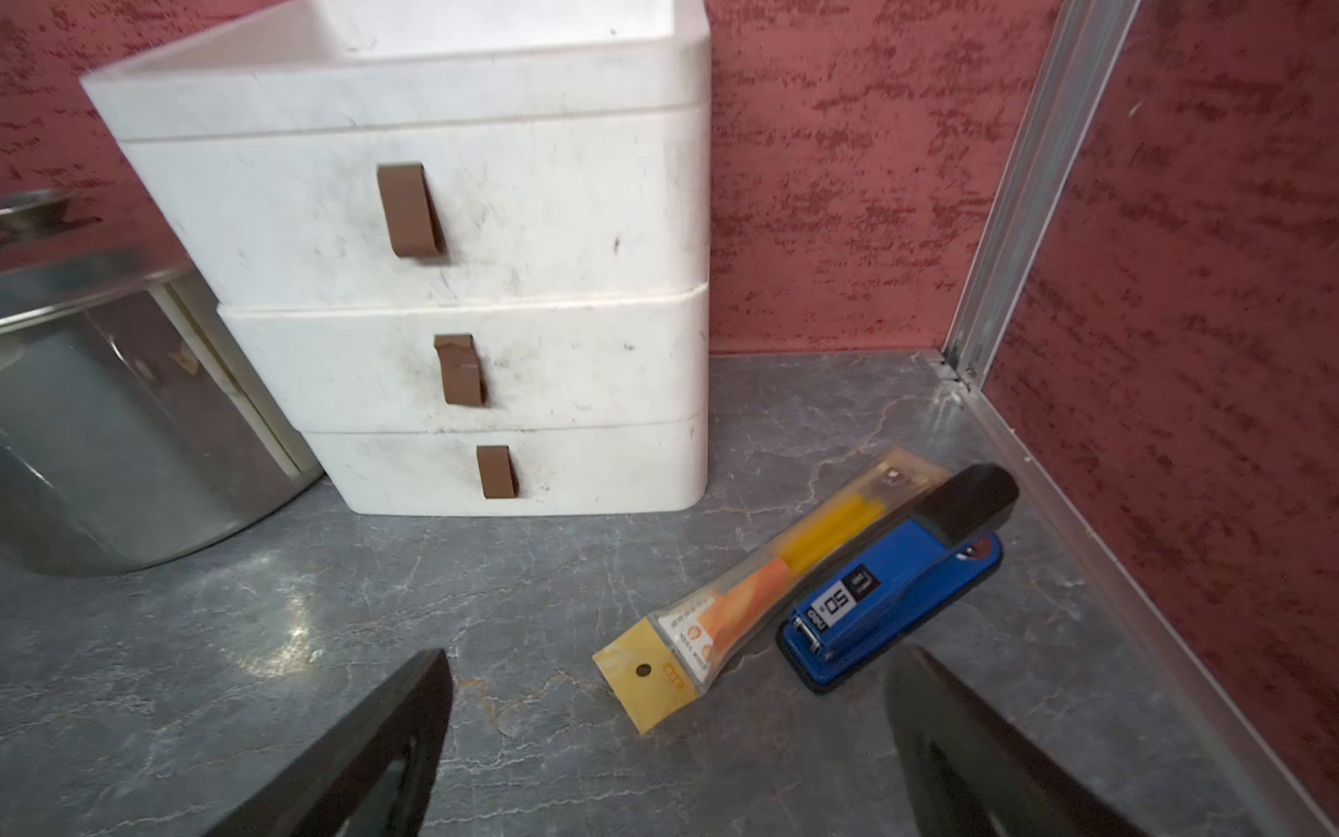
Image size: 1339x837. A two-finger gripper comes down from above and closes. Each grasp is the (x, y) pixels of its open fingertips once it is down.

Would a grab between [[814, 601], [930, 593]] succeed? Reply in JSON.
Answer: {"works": false, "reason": "too_narrow"}

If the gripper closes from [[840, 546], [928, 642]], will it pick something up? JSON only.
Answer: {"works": true}

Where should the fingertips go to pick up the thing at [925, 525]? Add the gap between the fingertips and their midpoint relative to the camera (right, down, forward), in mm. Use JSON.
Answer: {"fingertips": [[878, 511], [935, 643]], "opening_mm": 78, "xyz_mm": [135, 83, 262]}

